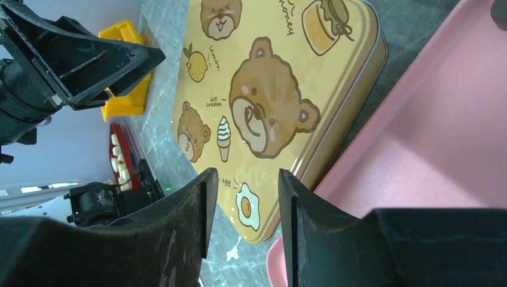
(1) In this image, how far are the gripper's fingertips from the pink tray at (423, 158) in inches?
Solution: 4.4 in.
